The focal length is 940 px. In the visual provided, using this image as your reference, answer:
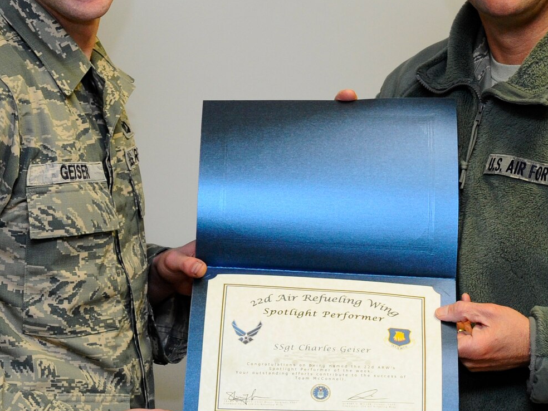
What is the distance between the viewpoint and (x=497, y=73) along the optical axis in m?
1.66

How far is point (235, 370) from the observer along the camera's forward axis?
145 cm

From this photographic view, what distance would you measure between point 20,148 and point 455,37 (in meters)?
0.78

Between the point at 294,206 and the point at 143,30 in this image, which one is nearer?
the point at 294,206

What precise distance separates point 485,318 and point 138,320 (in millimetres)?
602

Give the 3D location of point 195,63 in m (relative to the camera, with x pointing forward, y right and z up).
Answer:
(2.31, -0.19, 0.35)

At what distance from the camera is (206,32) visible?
2.30 metres

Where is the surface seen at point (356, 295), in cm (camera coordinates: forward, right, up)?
(148, 13, -14)

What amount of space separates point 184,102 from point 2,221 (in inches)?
36.7

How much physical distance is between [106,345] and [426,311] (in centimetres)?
52

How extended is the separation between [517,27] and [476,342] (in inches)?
22.3

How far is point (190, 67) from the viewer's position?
2311 millimetres

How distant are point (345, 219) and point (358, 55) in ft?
2.97

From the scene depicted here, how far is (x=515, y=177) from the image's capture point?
4.95ft

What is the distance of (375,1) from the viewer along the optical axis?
7.57 ft

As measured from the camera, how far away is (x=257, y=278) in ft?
4.96

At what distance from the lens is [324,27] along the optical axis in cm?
231

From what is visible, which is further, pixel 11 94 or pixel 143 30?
pixel 143 30

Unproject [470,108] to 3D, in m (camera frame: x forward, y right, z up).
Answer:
(1.62, 0.34, 0.17)

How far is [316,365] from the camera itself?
4.72ft
